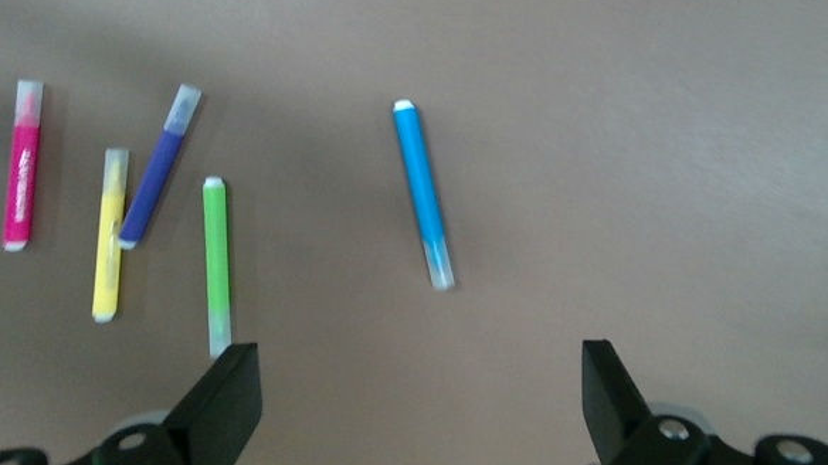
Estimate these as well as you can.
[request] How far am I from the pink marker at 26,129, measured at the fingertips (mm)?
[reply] 418mm
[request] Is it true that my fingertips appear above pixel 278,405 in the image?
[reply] yep
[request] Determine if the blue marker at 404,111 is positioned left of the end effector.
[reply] yep
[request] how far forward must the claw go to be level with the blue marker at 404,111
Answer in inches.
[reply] 8.8in
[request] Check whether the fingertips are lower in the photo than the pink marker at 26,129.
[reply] yep
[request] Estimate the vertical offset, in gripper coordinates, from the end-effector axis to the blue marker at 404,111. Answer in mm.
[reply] up: 63mm
